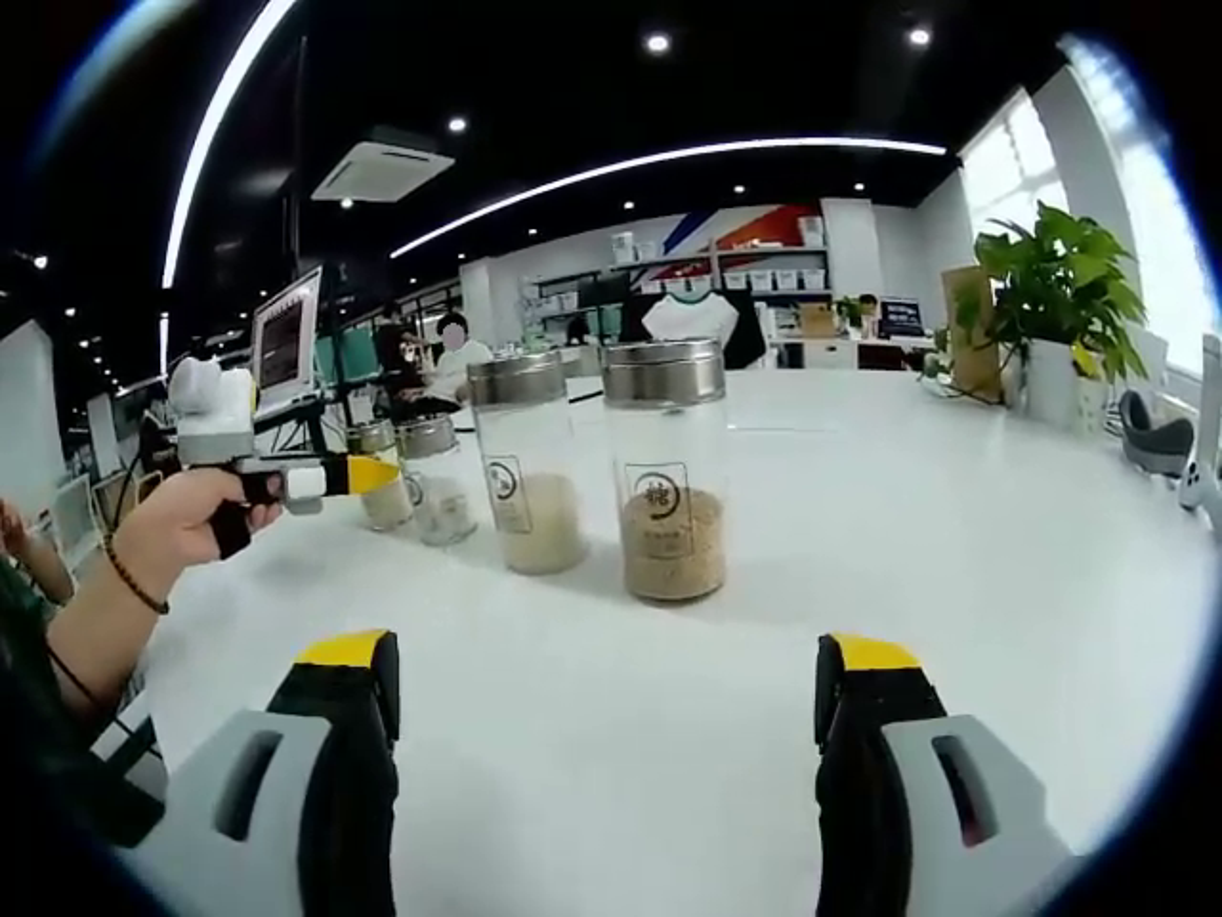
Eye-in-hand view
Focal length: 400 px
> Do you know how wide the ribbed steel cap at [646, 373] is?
2.5 cm
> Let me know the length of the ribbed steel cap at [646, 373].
5.0 cm
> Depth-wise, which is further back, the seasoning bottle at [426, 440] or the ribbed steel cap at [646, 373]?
The seasoning bottle
